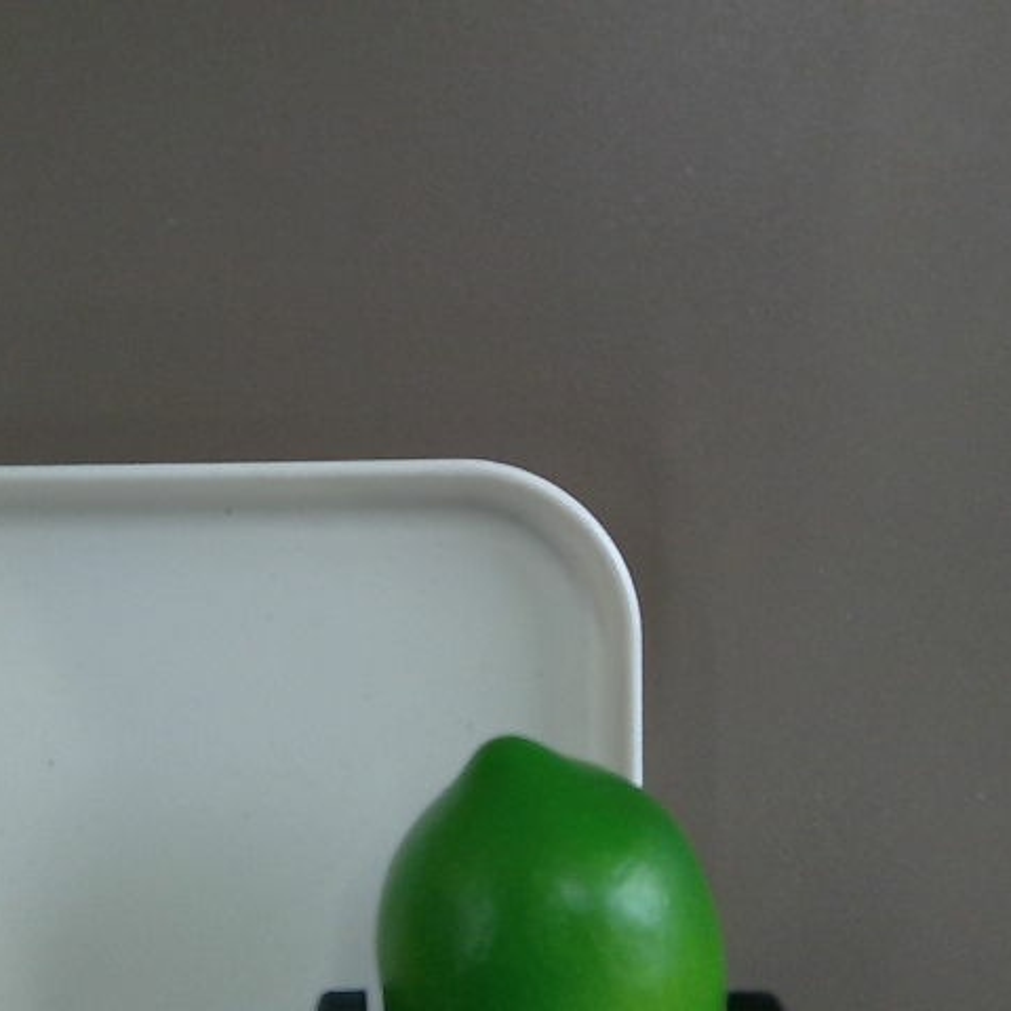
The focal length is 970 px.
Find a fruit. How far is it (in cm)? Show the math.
Location: (546, 889)
Endpoints: (388, 874), (702, 874)
Size in the image = 702 - 388 = 314 px
Physical size: about 4.6 cm
Distance from the camera = focal length * physical size / size in the image = 970 * 4.6 / 314 = 14.2 cm
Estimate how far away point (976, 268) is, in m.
0.22
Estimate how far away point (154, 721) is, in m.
0.23
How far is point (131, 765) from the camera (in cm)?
23.2
